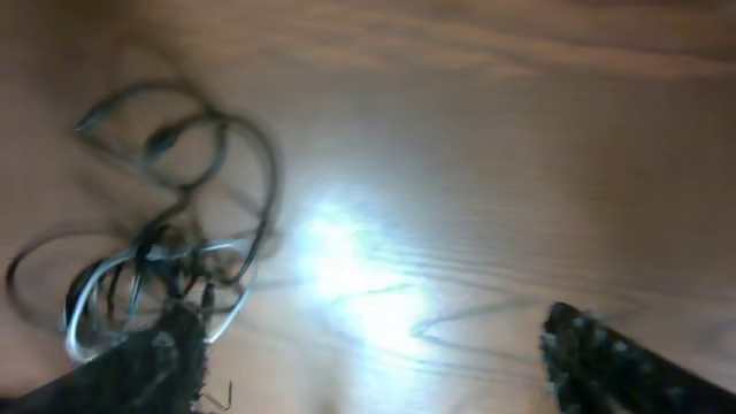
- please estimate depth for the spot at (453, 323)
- 33.4 cm
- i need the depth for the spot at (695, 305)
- 30.1 cm
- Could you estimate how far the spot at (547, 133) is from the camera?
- 27.3 cm
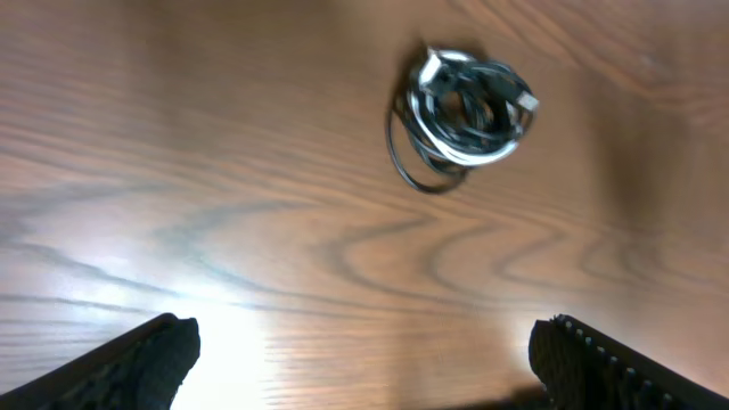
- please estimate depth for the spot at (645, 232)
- 51.2 cm
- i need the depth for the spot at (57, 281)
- 22.0 cm
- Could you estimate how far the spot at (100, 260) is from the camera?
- 22.8 cm
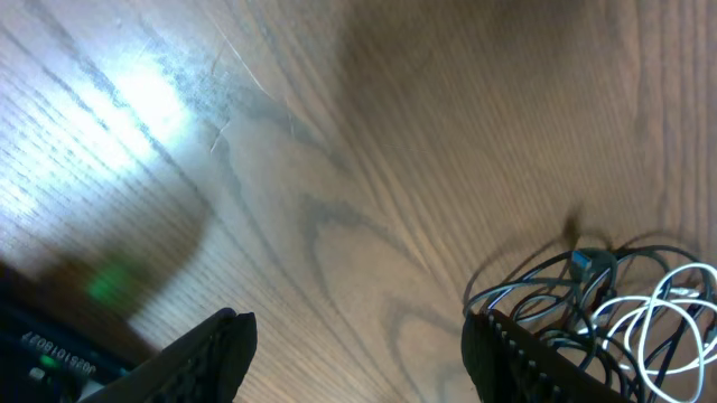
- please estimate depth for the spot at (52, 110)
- 18.2 cm
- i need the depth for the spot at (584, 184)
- 27.1 cm
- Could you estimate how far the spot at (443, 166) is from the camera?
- 24.0 cm
